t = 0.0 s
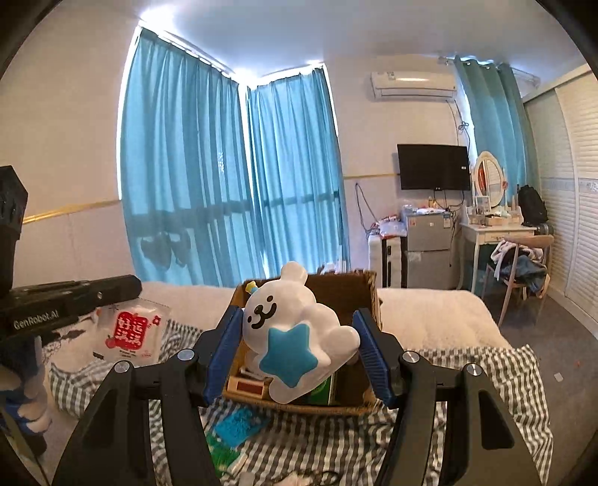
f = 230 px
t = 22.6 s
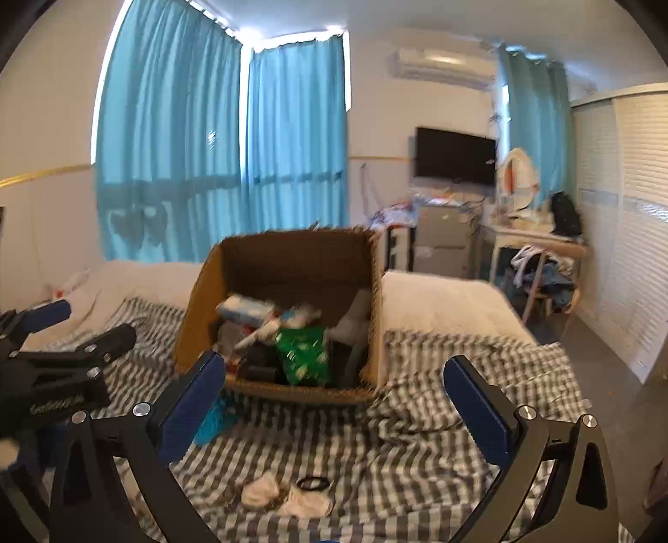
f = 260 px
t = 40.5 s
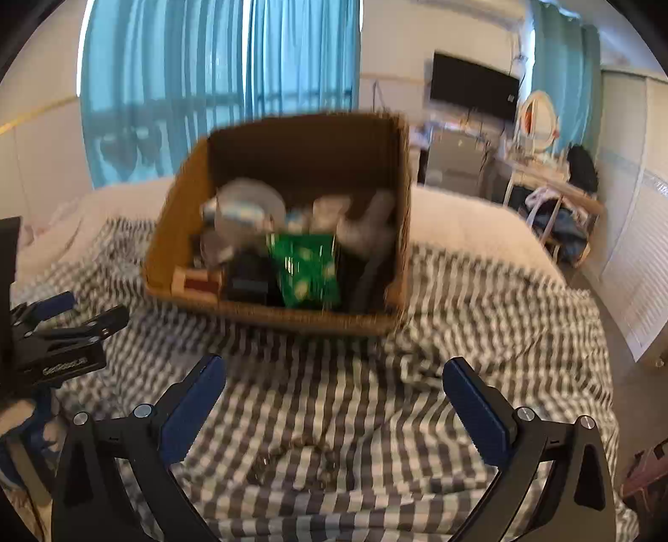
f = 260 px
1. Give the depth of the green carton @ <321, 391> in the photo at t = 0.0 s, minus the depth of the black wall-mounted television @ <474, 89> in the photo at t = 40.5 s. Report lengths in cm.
-106.3 cm
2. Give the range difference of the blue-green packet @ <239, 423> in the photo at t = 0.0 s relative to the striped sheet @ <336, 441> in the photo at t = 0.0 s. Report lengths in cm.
~5.0 cm
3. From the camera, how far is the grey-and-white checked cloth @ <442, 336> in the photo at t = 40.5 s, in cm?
~27.6 cm
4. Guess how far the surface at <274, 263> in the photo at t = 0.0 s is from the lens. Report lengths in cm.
~253.5 cm
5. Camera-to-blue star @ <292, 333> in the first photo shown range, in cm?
~9.4 cm
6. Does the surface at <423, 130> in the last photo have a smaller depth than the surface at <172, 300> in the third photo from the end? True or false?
false
